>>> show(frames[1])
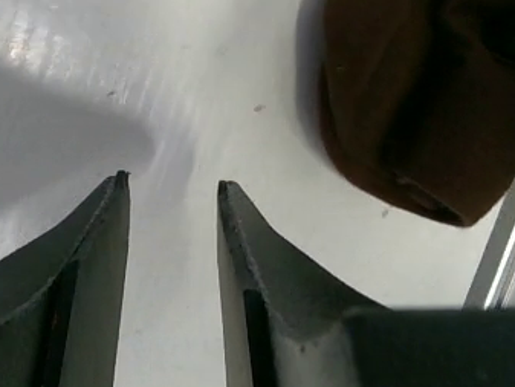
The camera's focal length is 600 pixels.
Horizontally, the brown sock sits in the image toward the right.
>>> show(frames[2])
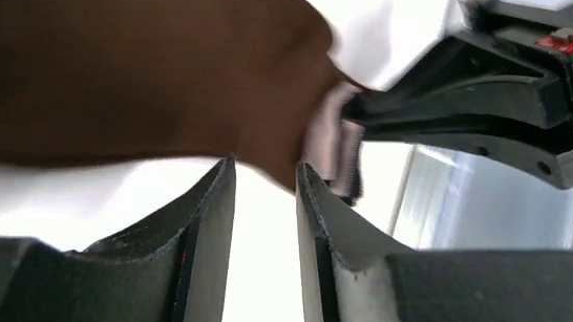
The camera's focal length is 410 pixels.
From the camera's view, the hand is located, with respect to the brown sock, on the right.
